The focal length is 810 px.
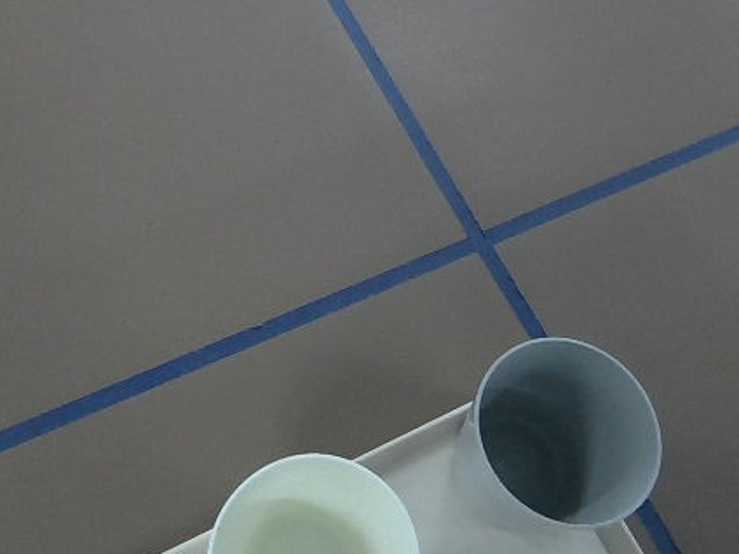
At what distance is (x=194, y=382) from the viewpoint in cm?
40.2

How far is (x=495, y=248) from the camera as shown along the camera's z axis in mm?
457

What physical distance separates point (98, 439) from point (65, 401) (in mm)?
26

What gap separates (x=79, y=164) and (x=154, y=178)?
42mm

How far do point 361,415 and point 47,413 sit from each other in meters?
0.152

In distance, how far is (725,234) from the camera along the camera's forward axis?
48.0 centimetres

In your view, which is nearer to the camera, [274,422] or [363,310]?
[274,422]

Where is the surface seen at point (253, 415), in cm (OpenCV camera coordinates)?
(-5.7, 6.8, 40.0)

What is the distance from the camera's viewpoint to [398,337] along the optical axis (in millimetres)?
427

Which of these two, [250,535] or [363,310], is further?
[363,310]

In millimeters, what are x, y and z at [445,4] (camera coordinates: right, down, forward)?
(49, -178, 526)

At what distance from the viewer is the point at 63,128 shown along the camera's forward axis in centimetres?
45.1

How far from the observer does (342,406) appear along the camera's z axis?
1.338 feet

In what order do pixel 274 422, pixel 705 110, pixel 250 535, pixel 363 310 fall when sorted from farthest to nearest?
1. pixel 705 110
2. pixel 363 310
3. pixel 274 422
4. pixel 250 535

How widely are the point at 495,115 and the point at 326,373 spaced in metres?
0.195

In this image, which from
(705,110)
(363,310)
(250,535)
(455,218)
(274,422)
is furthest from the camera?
(705,110)

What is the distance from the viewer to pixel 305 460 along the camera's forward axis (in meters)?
0.314

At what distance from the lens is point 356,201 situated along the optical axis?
1.500 ft

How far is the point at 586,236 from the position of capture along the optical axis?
1.534ft

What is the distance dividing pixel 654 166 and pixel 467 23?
0.148 meters

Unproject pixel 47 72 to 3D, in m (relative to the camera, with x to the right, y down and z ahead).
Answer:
(-0.188, -0.120, 0.465)

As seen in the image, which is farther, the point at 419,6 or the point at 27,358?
the point at 419,6

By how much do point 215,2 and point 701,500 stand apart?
0.397 metres
